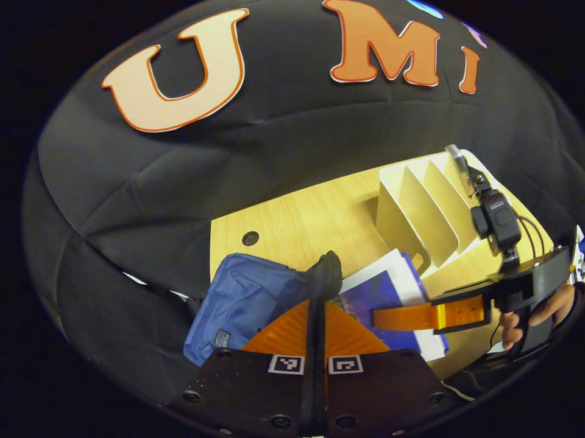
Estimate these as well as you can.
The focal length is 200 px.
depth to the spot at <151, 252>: 562 mm
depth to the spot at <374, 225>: 526 mm
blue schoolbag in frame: yes
